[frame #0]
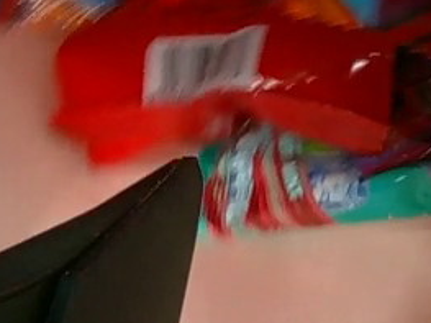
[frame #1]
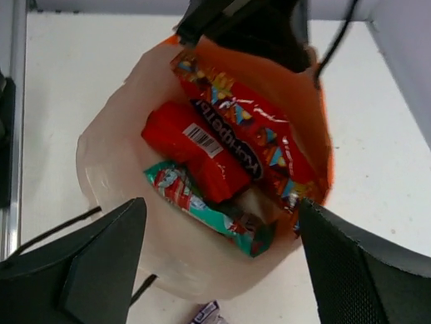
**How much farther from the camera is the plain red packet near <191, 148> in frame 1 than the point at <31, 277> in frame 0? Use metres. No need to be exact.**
0.28 m

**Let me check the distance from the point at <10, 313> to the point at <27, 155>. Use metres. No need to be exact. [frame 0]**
0.18 m

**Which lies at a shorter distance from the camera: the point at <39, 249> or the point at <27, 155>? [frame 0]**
the point at <39, 249>

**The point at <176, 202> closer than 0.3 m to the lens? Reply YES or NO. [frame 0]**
YES

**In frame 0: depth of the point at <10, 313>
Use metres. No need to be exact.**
0.08 m

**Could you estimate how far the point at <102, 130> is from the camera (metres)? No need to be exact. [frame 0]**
0.23 m

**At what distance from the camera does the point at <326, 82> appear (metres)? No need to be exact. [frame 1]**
0.64 m

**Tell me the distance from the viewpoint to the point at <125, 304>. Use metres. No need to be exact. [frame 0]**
0.11 m

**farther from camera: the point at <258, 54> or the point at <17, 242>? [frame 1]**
the point at <17, 242>

